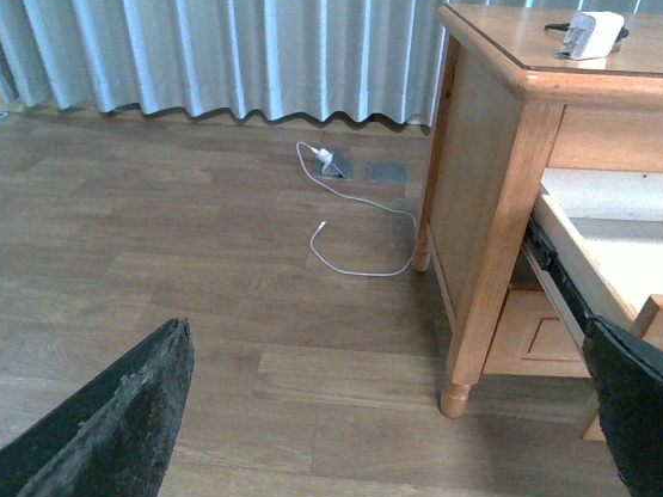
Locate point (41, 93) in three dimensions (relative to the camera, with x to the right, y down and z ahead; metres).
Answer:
(-1.046, -0.557, 1.702)

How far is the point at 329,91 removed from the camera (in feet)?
5.426

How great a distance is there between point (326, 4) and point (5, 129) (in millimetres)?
1159

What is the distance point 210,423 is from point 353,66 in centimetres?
126.7

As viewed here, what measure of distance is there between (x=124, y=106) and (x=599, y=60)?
169.6 centimetres

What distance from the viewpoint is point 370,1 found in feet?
4.738

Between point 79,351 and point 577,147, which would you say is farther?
point 79,351

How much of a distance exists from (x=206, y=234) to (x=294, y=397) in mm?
511

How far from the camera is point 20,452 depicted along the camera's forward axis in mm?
64

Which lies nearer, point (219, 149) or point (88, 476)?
point (88, 476)

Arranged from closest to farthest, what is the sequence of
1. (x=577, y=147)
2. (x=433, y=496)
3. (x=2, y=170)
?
(x=577, y=147) → (x=433, y=496) → (x=2, y=170)

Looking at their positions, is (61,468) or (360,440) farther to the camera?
(360,440)

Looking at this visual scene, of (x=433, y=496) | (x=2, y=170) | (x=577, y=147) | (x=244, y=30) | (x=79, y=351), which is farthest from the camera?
(x=244, y=30)

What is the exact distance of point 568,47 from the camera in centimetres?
42.6

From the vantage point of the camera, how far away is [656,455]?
0.252ft

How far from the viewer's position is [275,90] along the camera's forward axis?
5.336ft

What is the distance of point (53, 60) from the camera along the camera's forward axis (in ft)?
5.207

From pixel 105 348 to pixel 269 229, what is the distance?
45.4 centimetres

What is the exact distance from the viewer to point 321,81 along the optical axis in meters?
1.601

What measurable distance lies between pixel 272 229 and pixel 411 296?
37.9 centimetres

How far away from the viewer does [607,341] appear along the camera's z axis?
0.090m

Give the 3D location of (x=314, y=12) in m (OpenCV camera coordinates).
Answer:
(-0.052, -0.737, 1.474)

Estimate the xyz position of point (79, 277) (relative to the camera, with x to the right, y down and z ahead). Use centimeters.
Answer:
(-51.3, 5.9, 96.8)
